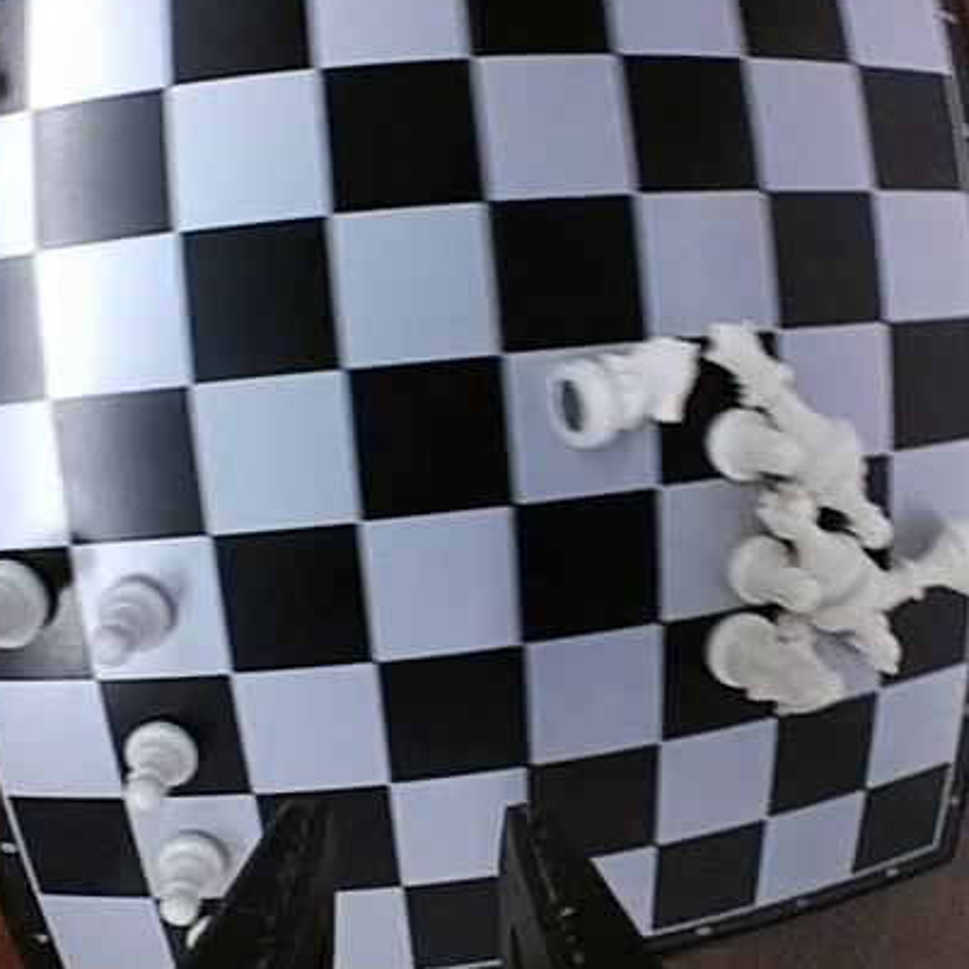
Q: Distance, please: fingertips to the white pawn at 1,612. Give it in mm.
A: 105
Q: Distance, please: fingertips to the board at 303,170. Give it in mm.
A: 126
